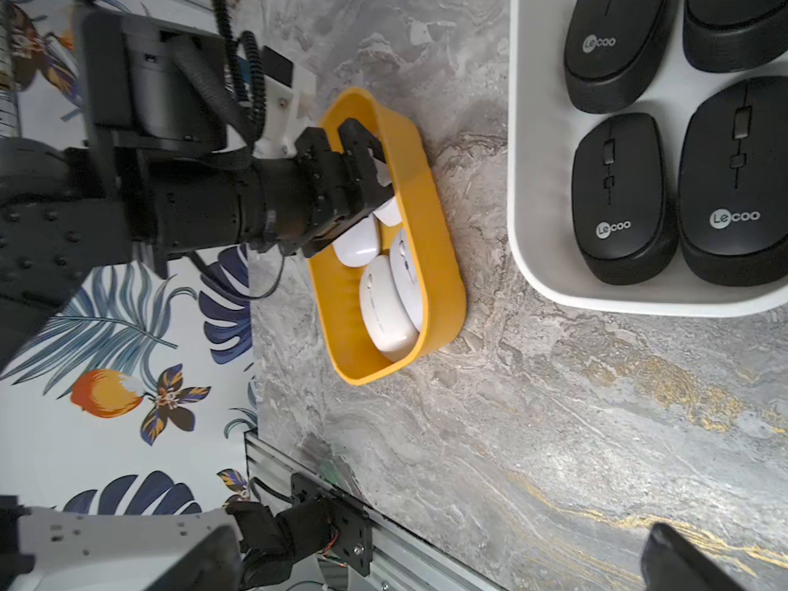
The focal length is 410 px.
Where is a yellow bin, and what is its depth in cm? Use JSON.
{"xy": [360, 363], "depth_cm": 42.7}
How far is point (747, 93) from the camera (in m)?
0.209
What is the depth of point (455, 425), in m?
0.395
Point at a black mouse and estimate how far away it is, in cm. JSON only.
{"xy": [620, 22], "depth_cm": 23.8}
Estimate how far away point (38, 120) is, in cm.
54.0
